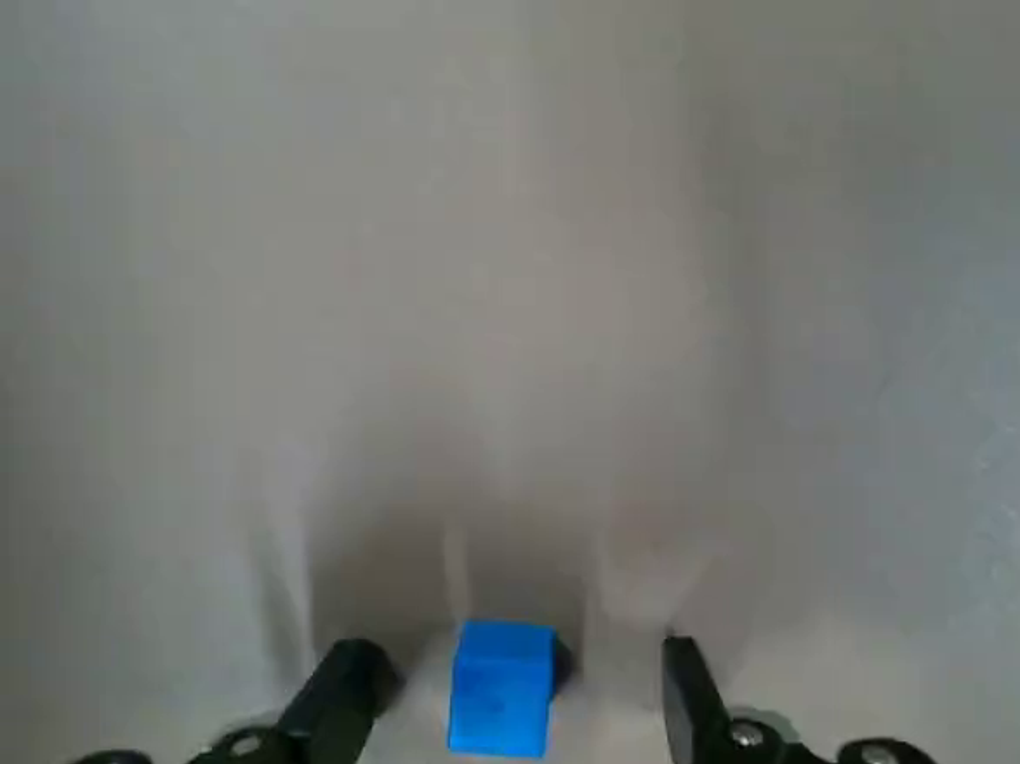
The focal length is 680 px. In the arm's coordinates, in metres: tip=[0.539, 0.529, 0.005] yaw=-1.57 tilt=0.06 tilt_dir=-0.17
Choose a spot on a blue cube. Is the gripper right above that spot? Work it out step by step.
Blue cube: pixel (503, 690)
Spot straight below the gripper: (521, 655)
Error right in the image ~ -0.002 m
Error up in the image ~ 0.004 m
Image right, in the arm's axes = (cos(yaw), sin(yaw)) = (cos(-1.57), sin(-1.57)) = (0.001, -1.000)
Image up, in the arm's axes = (-sin(yaw), cos(yaw)) = (1.000, 0.001)
Move = error right * image right + error up * image up = -0.002 * (0.001, -1.000) + 0.004 * (1.000, 0.001) = (0.004, 0.002) m
New position = tip + move = (0.539, 0.529) + (0.004, 0.002) = (0.543, 0.531) m
Distance to move = sqrt(0.004**2 + 0.002**2) = 0.004 m
Lined up (within 0.02 m)? 0.004 < 0.02, so yes
